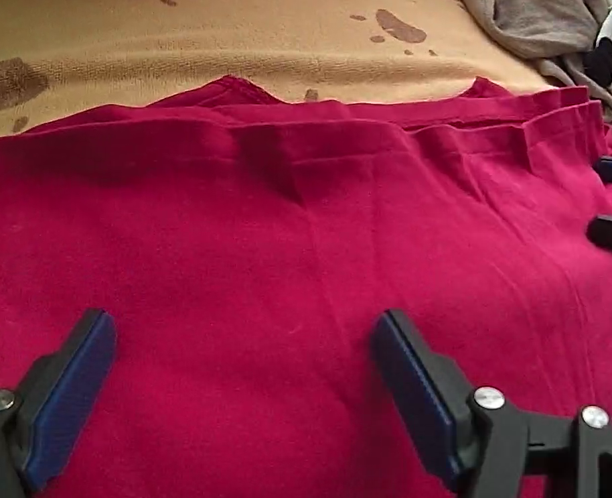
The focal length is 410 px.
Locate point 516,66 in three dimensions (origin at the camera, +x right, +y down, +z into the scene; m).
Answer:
(0.191, -0.151, 0.302)

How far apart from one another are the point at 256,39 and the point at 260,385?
0.624 ft

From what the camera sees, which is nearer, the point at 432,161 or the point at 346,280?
the point at 346,280

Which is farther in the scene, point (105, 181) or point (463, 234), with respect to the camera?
point (463, 234)

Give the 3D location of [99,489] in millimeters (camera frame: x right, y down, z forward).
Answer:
(-50, 65, 84)

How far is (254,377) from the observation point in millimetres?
114

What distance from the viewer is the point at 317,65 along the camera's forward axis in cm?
21.1

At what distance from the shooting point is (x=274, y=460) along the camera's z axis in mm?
102

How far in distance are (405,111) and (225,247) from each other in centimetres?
13.0

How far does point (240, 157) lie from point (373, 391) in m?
0.095

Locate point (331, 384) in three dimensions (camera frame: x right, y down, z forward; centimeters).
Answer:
(0.8, 4.0, 11.8)

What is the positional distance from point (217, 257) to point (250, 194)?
1.15 inches

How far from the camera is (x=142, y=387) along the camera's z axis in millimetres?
104

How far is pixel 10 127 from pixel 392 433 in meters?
0.194

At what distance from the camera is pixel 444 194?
175mm

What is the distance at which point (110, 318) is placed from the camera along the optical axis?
10.8 cm

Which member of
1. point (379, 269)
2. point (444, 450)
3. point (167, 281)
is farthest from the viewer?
point (379, 269)

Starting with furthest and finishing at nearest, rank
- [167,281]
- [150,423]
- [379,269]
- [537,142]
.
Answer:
[537,142]
[379,269]
[167,281]
[150,423]

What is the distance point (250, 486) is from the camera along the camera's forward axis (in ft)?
0.317

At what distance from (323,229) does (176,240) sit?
0.172ft

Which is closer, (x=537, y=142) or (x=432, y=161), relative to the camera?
(x=432, y=161)

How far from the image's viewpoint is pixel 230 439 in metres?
0.102

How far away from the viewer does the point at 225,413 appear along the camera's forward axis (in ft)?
0.347
